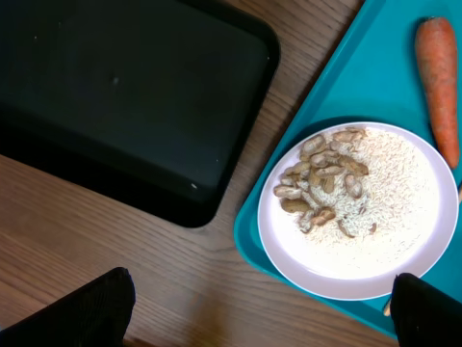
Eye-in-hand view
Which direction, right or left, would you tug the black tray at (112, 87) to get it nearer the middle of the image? right
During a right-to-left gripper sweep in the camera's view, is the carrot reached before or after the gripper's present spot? before
